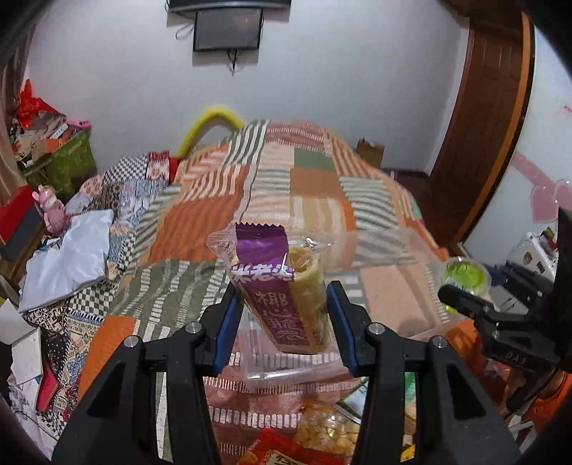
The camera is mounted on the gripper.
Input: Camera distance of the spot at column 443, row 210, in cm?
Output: about 174.6 cm
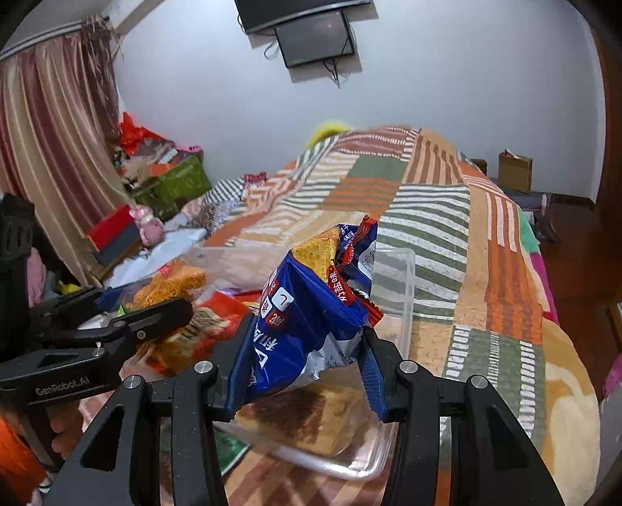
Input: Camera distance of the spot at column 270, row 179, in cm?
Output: about 66.2 cm
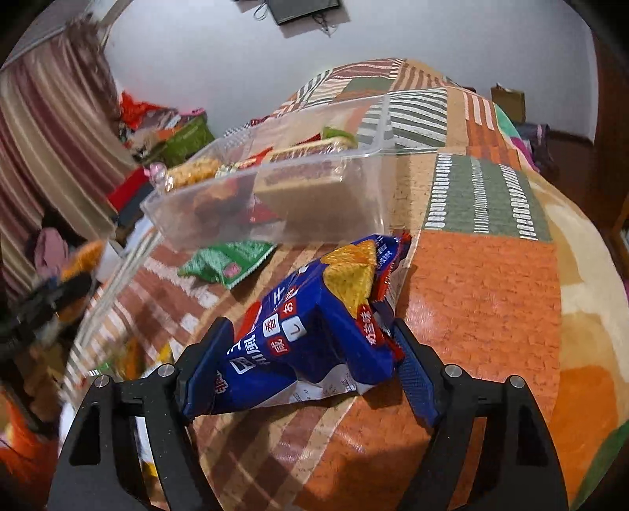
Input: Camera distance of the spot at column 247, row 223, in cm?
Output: about 19.2 cm
